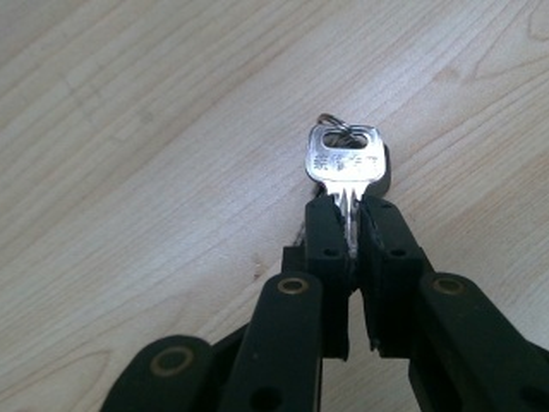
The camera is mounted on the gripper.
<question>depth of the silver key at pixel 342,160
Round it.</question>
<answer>around 0.11 m</answer>
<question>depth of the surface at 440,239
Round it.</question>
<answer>around 0.14 m</answer>
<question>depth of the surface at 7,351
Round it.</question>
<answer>around 0.16 m</answer>
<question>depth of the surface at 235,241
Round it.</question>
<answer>around 0.15 m</answer>
